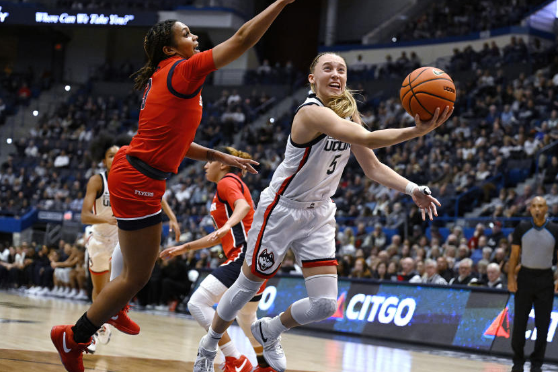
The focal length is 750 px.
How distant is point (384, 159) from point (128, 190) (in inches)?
628

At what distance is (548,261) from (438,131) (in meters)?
11.4

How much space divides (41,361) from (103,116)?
79.0 feet

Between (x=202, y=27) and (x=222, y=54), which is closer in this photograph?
(x=222, y=54)

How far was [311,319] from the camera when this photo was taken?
520cm

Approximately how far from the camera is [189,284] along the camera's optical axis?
15.4 metres

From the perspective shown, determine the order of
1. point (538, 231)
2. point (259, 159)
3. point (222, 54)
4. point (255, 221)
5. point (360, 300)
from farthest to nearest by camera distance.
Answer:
point (259, 159) > point (360, 300) > point (538, 231) > point (255, 221) > point (222, 54)

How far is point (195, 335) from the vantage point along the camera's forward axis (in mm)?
10083

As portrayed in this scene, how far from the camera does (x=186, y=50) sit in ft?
15.3

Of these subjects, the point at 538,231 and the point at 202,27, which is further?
the point at 202,27

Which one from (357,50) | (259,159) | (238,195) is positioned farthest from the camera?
(357,50)

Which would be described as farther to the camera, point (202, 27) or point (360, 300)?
point (202, 27)

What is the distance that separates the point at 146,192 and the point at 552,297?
5813 millimetres

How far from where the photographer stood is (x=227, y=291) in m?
5.32

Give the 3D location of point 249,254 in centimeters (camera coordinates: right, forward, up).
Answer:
(-21, 524, -48)

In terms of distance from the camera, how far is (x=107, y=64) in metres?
33.5

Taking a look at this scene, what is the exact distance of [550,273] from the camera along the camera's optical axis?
8625 millimetres

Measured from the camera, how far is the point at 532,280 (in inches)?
339

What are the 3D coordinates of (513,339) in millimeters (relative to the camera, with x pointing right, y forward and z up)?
(2660, 8530, -1740)

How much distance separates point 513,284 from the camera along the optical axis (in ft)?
29.0

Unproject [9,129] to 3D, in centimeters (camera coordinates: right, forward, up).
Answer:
(-1125, 3097, 235)

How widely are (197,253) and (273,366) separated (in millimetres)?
11718

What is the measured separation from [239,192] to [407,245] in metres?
7.87
